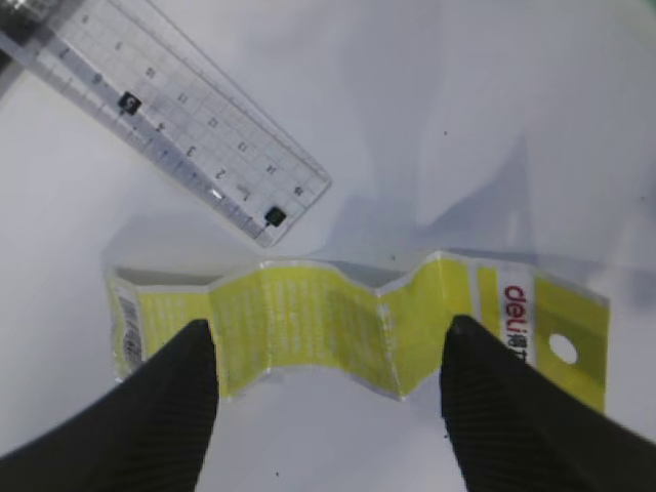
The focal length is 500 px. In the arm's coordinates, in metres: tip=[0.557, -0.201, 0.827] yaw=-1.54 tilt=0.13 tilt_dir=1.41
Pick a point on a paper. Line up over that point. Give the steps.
Paper: pixel (309, 313)
Spot straight below the gripper: (335, 278)
Gap right in the picture ≈ -0.008 m
Gap up in the picture ≈ -0.014 m
Picture right, in the arm's axes = (cos(yaw), sin(yaw)) = (cos(-1.54), sin(-1.54)) = (0.031, -1.000)
Picture up, in the arm's axes = (-sin(yaw), cos(yaw)) = (1.000, 0.031)
Move = gap right × picture right + gap up × picture up = -0.008 × (0.031, -1.000) + (-0.014) × (1.000, 0.031) = (-0.014, 0.008) m
New position = tip + move = (0.557, -0.201) + (-0.014, 0.008) = (0.543, -0.193) m
Length of the move = √((-0.014)² + 0.008²) = 0.016 m
Lined up to begin with (within 0.02 m)? 0.016 < 0.02, so yes
